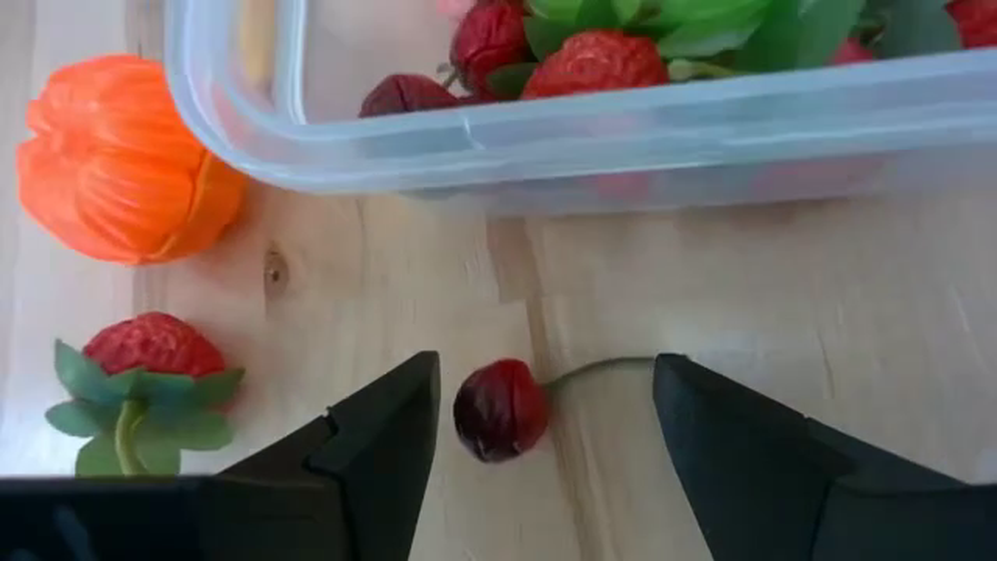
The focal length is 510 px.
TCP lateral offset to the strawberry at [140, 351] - 9 cm to the left.
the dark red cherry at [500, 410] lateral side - Left.
